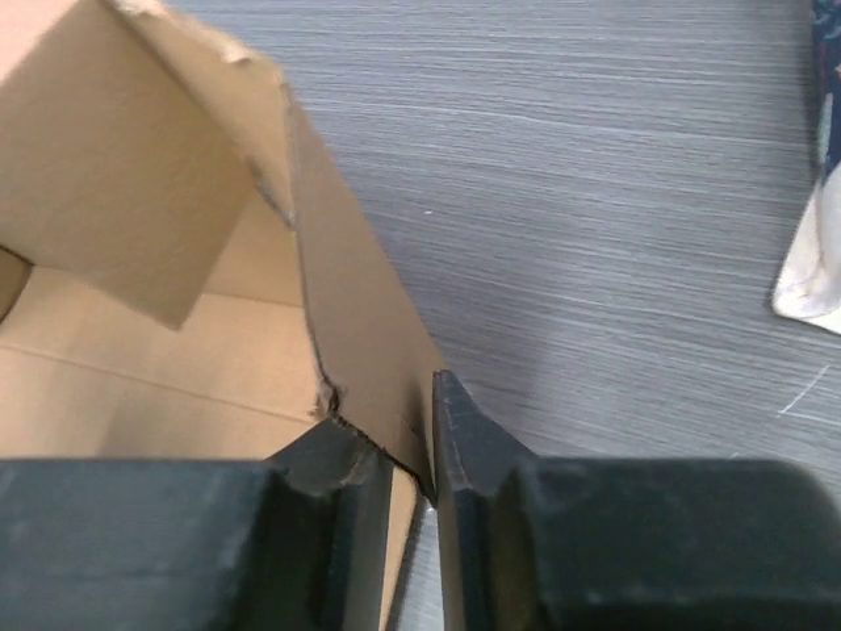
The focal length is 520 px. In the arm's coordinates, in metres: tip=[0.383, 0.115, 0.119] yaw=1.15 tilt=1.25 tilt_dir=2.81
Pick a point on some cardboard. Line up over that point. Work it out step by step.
Cardboard: pixel (214, 303)
Spot straight below the gripper: (471, 427)
Error right in the image ~ -0.149 m
Error up in the image ~ 0.076 m
Image right, in the arm's axes = (cos(yaw), sin(yaw)) = (cos(1.15), sin(1.15)) = (0.408, 0.913)
Image up, in the arm's axes = (-sin(yaw), cos(yaw)) = (-0.913, 0.408)
Move = error right * image right + error up * image up = -0.149 * (0.408, 0.913) + 0.076 * (-0.913, 0.408) = (-0.130, -0.105) m
Target = tip + move = (0.383, 0.115) + (-0.130, -0.105) = (0.253, 0.010) m
Length of the move = sqrt((-0.130)**2 + (-0.105)**2) = 0.167 m
Lined up before moving (within 0.02 m)? 0.167 >= 0.02, so no
